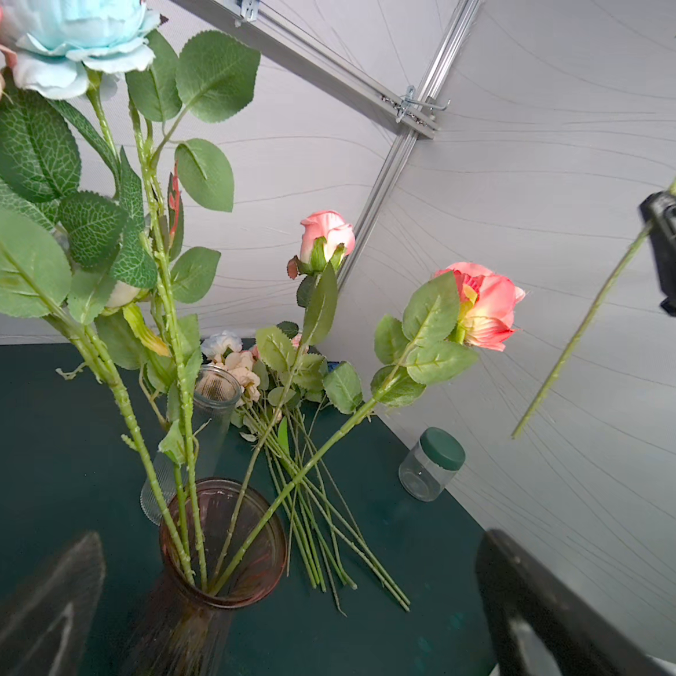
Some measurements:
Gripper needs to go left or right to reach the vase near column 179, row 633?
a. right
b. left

b

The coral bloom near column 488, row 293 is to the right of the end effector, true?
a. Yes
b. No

a

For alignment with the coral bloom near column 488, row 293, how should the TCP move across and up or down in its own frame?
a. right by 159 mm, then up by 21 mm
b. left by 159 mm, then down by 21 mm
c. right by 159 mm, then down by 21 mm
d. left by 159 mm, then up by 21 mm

c

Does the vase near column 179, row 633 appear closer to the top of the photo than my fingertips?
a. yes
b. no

b

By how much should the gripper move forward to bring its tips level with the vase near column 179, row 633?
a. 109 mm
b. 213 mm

a

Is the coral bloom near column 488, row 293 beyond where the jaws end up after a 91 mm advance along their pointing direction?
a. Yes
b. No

a

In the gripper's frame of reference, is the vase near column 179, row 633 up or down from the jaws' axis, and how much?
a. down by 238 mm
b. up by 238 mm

a

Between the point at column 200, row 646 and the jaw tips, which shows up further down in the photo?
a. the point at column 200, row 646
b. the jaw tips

a

